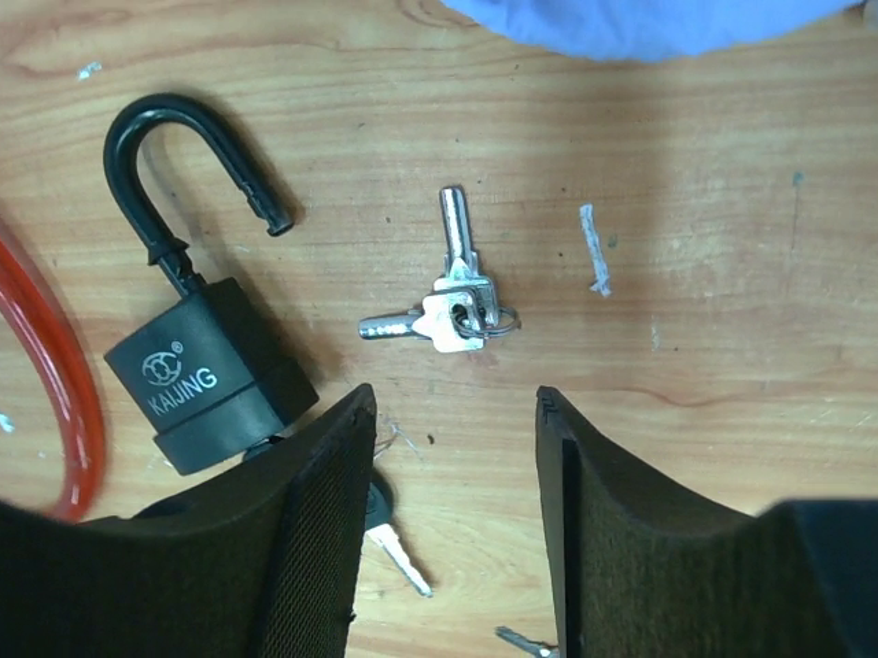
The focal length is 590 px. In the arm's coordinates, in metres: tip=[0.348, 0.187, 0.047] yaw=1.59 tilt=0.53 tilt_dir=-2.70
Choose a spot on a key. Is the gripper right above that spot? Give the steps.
Key: at (379, 531)
Where the gripper would land: (487, 351)
Offset right in the picture: about -0.039 m
Offset up in the picture: about -0.075 m
Picture right, in the arm's axes = (cos(yaw), sin(yaw)) = (cos(1.59), sin(1.59)) = (-0.019, 1.000)
Picture up, in the arm's axes = (-sin(yaw), cos(yaw)) = (-1.000, -0.019)
Move = offset right * picture right + offset up * picture up = -0.039 * (-0.019, 1.000) + (-0.075) * (-1.000, -0.019) = (0.076, -0.038) m
Target = tip + move = (0.348, 0.187) + (0.076, -0.038) = (0.424, 0.149) m
Distance to move = sqrt(0.076^2 + (-0.038)^2) = 0.085 m
Lined up (within 0.02 m)? 0.085 >= 0.02, so no
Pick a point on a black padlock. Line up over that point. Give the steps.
Black padlock: at (222, 391)
Where the gripper would land: (487, 351)
Offset right in the picture: about -0.074 m
Offset up in the picture: about -0.010 m
Picture right, in the arm's axes = (cos(yaw), sin(yaw)) = (cos(1.59), sin(1.59)) = (-0.019, 1.000)
Picture up, in the arm's axes = (-sin(yaw), cos(yaw)) = (-1.000, -0.019)
Move = offset right * picture right + offset up * picture up = -0.074 * (-0.019, 1.000) + (-0.010) * (-1.000, -0.019) = (0.011, -0.074) m
Target = tip + move = (0.348, 0.187) + (0.011, -0.074) = (0.359, 0.113) m
Distance to move = sqrt(0.011^2 + (-0.074)^2) = 0.075 m
Lined up to begin with (within 0.02 m)? 0.075 >= 0.02, so no
